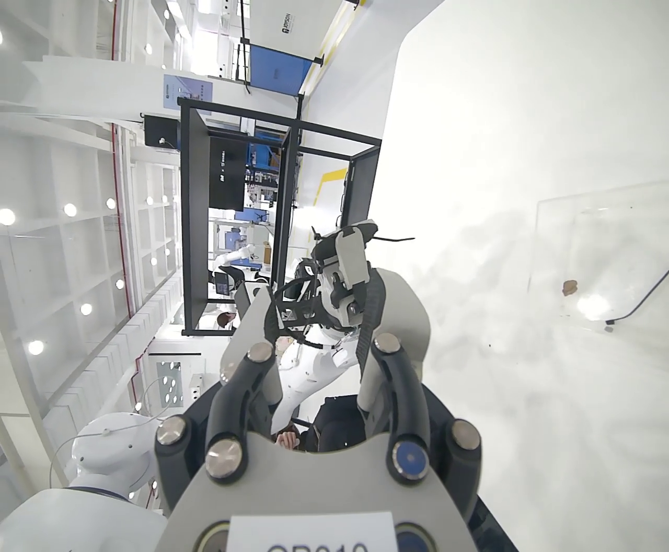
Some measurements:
- camera depth of the surface at column 113, row 348: 3.63 meters
- further back: the surface at column 324, row 205 or the surface at column 369, row 322: the surface at column 324, row 205
- the surface at column 188, row 31 camera depth: 4.02 meters
- the surface at column 296, row 27 to the surface at column 113, row 348 dist: 4.87 meters
- the surface at column 296, row 27 z-depth: 2.54 meters
- the surface at column 257, row 543 vs the surface at column 157, row 96 farther: the surface at column 157, row 96
- range the surface at column 188, row 31 to the surface at column 324, row 205: 4.31 meters
